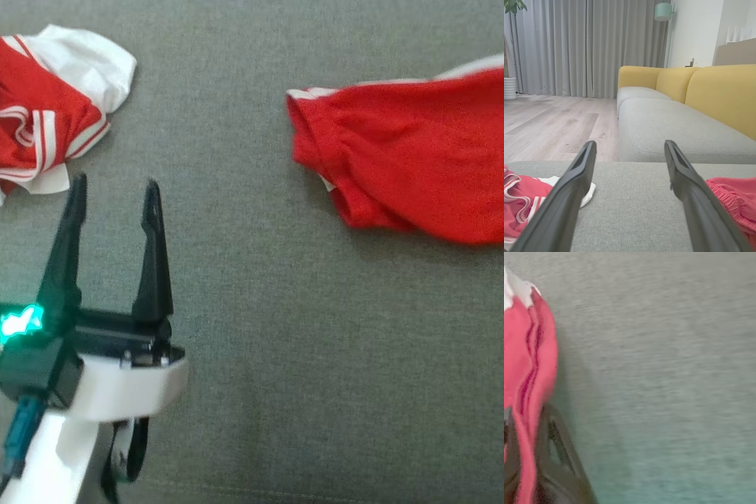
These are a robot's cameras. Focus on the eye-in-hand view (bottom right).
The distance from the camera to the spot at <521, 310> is 4.9 in.
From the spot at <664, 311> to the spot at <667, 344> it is 0.7 in.
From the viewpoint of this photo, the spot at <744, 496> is 4.4 in away.
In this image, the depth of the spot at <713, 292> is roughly 6.5 in.
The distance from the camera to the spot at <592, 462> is 4.5 in.
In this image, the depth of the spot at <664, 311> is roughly 6.2 in.
